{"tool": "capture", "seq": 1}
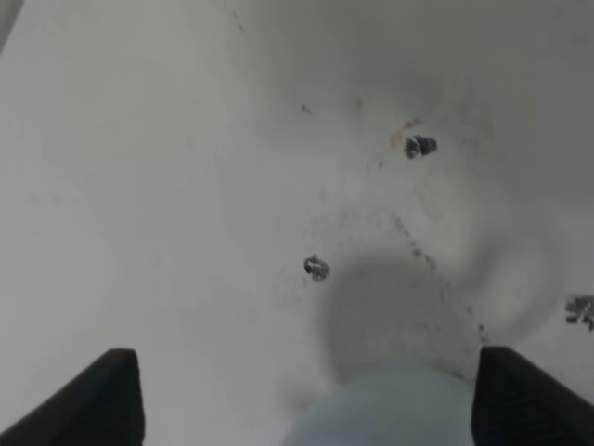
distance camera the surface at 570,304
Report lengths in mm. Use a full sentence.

The surface at 570,304 has a depth from the camera of 182 millimetres.

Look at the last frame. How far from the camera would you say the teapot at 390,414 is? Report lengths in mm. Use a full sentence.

Measured from the camera, the teapot at 390,414 is 227 millimetres away.

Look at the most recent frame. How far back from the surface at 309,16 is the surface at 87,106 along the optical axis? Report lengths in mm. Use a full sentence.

Relative to the surface at 309,16, the surface at 87,106 is further back by 79 millimetres.

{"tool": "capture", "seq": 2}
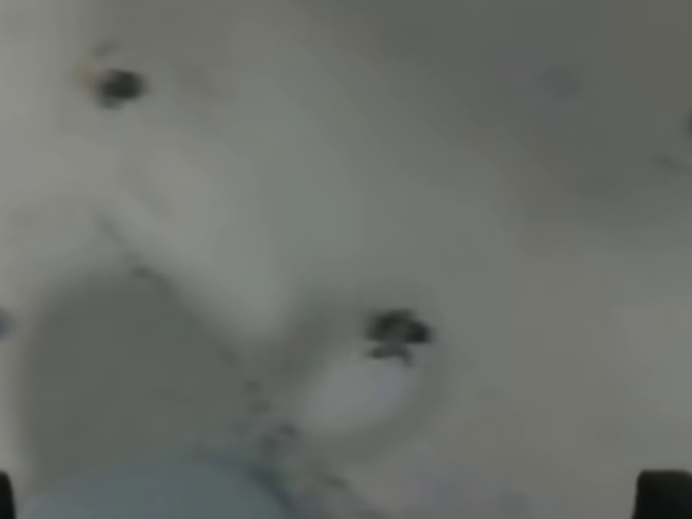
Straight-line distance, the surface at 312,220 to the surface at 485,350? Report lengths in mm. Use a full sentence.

The real-world distance between the surface at 312,220 and the surface at 485,350 is approximately 41 millimetres.

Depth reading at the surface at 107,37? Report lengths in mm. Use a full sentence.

By my estimate, the surface at 107,37 is 203 millimetres from the camera.

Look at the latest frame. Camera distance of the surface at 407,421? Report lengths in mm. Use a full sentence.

The range from the camera to the surface at 407,421 is 202 millimetres.

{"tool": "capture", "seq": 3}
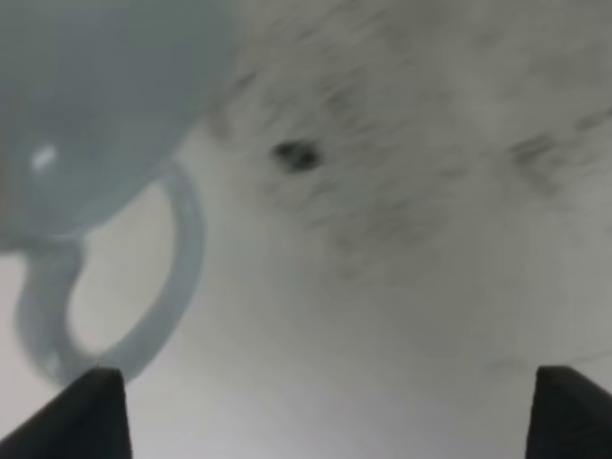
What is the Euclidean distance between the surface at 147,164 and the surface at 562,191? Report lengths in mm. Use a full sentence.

The estimated distance from the surface at 562,191 to the surface at 147,164 is 106 millimetres.

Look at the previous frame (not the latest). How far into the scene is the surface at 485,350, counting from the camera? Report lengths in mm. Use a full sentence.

From where the picture was taken, the surface at 485,350 is about 192 millimetres away.

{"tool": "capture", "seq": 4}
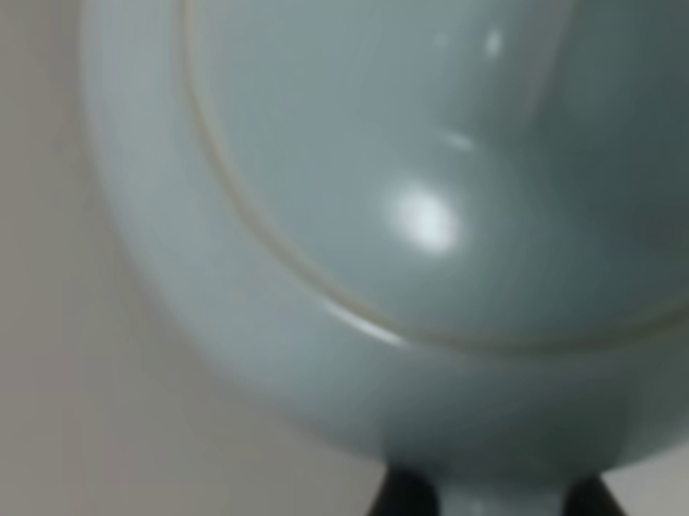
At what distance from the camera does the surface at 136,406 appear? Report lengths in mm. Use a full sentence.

The distance between the lens and the surface at 136,406 is 281 millimetres.

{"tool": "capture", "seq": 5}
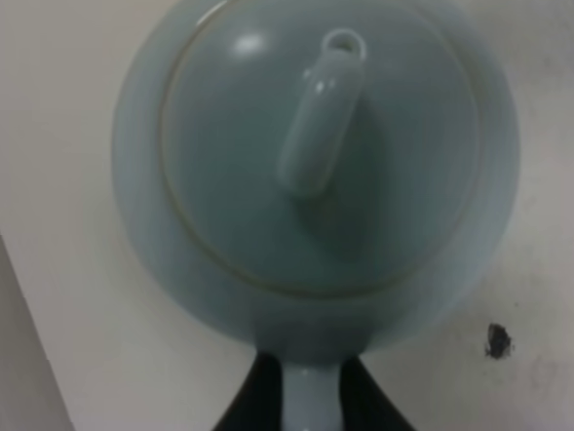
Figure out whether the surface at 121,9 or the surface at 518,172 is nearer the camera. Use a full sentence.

Of the surface at 518,172 and the surface at 121,9, the camera is closer to the surface at 518,172.

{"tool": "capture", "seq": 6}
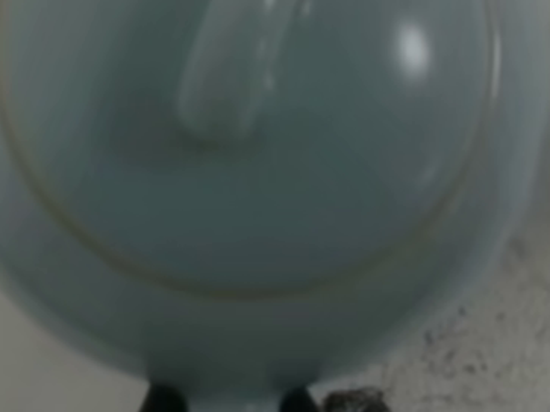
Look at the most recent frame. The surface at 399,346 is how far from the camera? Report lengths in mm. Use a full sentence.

From where the picture was taken, the surface at 399,346 is about 171 millimetres away.

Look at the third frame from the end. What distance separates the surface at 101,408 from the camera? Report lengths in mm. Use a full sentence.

The surface at 101,408 is at a depth of 278 millimetres.

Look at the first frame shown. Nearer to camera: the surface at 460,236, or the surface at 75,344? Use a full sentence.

Between the surface at 460,236 and the surface at 75,344, the one that comes first in depth is the surface at 460,236.

